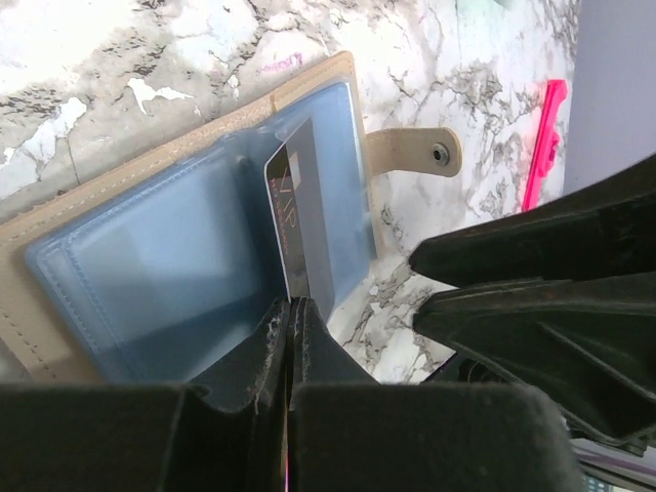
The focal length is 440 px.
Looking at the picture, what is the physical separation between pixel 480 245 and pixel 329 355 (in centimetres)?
8.6

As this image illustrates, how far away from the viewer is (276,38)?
0.164 meters

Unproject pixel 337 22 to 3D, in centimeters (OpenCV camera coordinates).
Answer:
(0.4, -9.7, 19.2)

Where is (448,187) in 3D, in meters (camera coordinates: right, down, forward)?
(0.082, -0.040, 0.305)

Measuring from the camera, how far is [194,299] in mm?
135

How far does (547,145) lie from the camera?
0.471 m

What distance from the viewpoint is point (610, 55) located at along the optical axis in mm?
589

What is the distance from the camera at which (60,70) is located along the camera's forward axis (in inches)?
4.25

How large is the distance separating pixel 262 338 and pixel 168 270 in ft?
0.137

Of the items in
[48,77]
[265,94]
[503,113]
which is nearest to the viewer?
[48,77]

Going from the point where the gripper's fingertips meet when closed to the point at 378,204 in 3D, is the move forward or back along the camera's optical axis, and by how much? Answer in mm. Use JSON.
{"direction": "forward", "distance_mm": 87}

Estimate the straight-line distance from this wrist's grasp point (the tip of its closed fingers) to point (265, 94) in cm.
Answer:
7.6

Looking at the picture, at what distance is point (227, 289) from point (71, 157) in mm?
60

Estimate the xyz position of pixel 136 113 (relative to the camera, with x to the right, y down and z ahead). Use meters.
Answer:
(-0.054, -0.038, 0.125)

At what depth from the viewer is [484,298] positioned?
0.135 meters

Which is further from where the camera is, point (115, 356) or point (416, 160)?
point (416, 160)

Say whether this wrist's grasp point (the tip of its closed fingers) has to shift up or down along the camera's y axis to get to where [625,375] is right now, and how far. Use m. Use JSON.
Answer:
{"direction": "down", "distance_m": 0.019}

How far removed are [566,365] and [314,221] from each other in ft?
0.330

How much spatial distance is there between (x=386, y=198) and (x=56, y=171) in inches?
6.51

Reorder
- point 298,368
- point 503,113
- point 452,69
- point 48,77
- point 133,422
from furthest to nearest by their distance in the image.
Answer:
1. point 503,113
2. point 452,69
3. point 48,77
4. point 298,368
5. point 133,422

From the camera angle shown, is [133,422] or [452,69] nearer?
[133,422]

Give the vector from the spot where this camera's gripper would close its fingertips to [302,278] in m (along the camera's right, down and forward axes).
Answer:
(0.002, -0.009, 0.016)

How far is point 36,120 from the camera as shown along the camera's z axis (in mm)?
105

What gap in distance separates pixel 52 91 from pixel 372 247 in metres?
0.154

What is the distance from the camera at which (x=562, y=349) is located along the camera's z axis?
141 millimetres

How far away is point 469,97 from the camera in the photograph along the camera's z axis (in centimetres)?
31.7

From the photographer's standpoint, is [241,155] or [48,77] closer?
[48,77]
